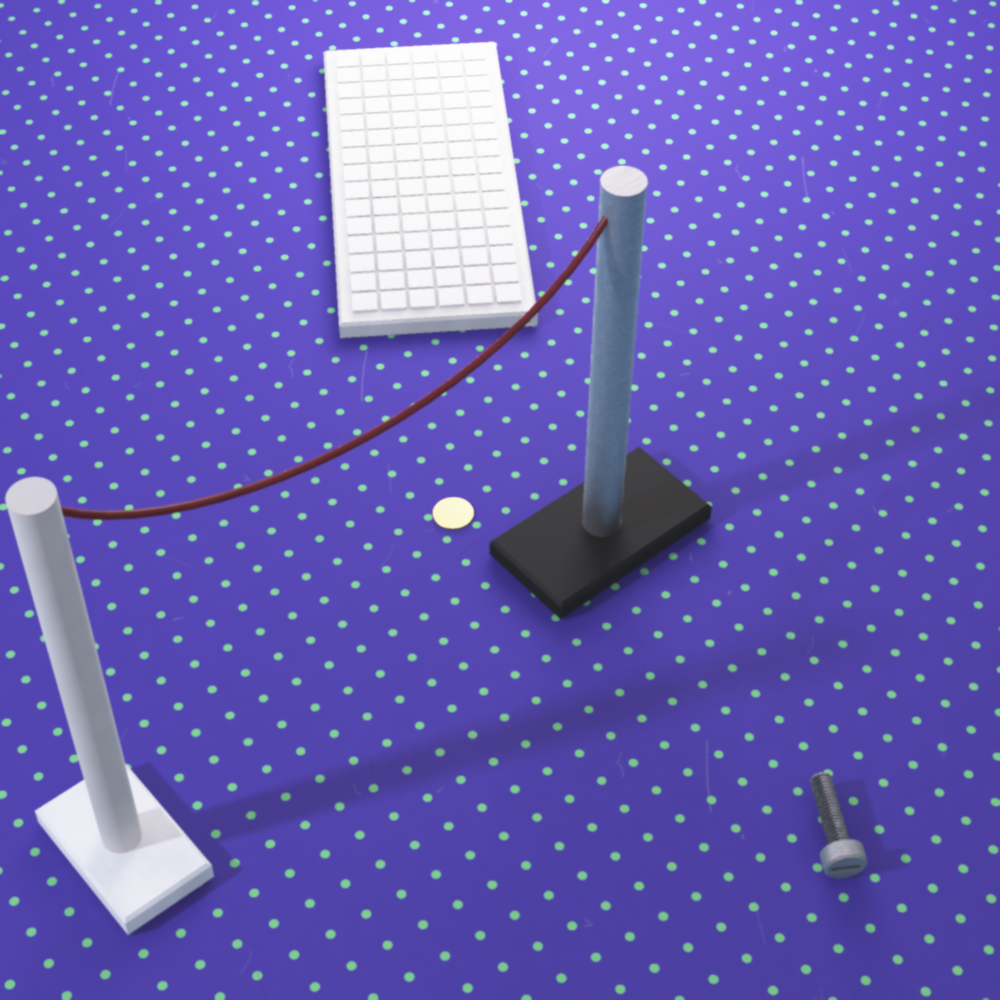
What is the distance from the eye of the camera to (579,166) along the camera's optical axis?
1400 mm

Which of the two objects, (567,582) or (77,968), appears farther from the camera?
(567,582)

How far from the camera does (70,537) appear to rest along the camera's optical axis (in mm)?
1167

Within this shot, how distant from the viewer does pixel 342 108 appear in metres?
1.416

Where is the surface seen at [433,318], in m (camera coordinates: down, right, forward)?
(-0.119, -0.044, 1.275)

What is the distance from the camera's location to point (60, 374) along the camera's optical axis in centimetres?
125.8

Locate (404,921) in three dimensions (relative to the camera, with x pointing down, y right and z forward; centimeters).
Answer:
(21.6, -4.9, 99.7)

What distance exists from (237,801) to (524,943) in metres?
0.175

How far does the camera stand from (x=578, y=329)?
1.288 m

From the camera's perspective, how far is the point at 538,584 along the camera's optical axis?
3.696 ft

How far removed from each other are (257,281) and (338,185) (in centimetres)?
9.9

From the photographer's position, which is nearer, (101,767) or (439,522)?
(101,767)

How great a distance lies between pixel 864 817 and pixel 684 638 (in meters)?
0.149

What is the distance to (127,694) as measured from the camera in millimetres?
1091

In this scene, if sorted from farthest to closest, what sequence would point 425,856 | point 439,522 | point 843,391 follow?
point 843,391
point 439,522
point 425,856

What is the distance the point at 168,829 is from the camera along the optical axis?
39.99 inches

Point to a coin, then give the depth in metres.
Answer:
(453,513), 1.178 metres

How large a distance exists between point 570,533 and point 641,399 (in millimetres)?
135
